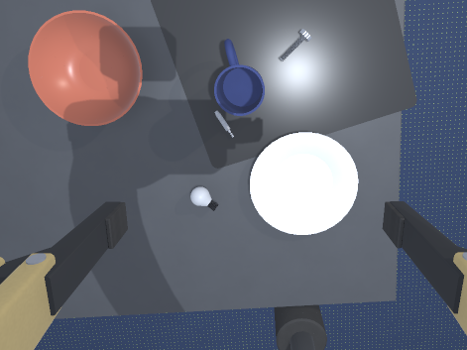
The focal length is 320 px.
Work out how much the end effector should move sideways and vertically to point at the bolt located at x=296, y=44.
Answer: Roughly 6.0cm to the right and 8.4cm up.
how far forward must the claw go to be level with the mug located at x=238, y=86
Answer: 37.7cm in the pointing direction.
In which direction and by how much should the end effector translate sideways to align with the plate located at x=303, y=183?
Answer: 7.8cm to the right, roughly.
